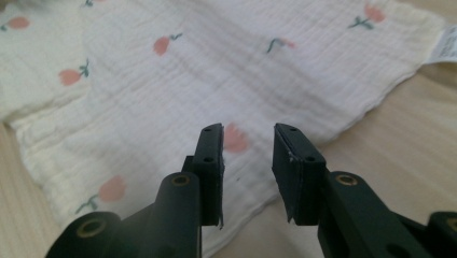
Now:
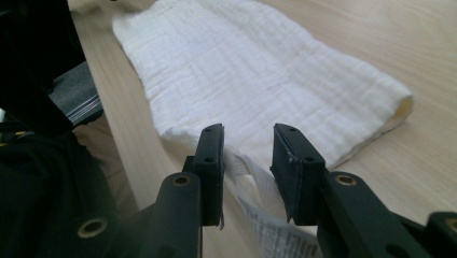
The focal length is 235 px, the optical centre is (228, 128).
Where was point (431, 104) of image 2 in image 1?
[348, 132]
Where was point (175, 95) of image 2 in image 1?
[61, 116]
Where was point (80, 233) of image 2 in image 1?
on the gripper
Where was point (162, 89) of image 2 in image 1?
[44, 108]
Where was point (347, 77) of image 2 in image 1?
[267, 97]
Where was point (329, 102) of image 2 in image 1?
[247, 129]
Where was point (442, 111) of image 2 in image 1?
[357, 139]
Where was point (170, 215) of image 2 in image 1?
on the gripper
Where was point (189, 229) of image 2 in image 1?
on the gripper
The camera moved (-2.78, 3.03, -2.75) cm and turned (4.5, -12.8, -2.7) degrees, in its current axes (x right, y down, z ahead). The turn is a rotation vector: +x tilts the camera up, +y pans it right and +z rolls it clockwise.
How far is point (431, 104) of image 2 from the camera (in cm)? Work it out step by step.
Match in image 1: (348, 132)
Lens distortion: small
With the camera's turn undone = (348, 132) rotated by (-4.5, 12.8, 2.7) degrees = (424, 161)
Shift in y = 161 − 104 = 57 px
Pixels from centre = 161 − 128 = 33 px
Depth = (focal length × move down − pixels from centre × move ahead) ÷ shift = (235 × 3.03 − 33 × (-2.75)) ÷ 57 = (712.05 − (-90.75)) ÷ 57 = 802.8 ÷ 57 = 14.1 cm
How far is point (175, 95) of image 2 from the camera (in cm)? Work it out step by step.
Match in image 1: (61, 116)
Lens distortion: small
With the camera's turn undone = (61, 116) rotated by (-4.5, 12.8, 2.7) degrees = (131, 129)
Shift in x = 131 − 175 = -44 px
Pixels from centre = 131 − 228 = -97 px
Depth = (focal length × move right − pixels from centre × move ahead) ÷ shift = (235 × (-2.78) − (-97) × (-2.75)) ÷ (-44) = (-653.3 − 266.75) ÷ (-44) = -920.05 ÷ (-44) = 20.9 cm
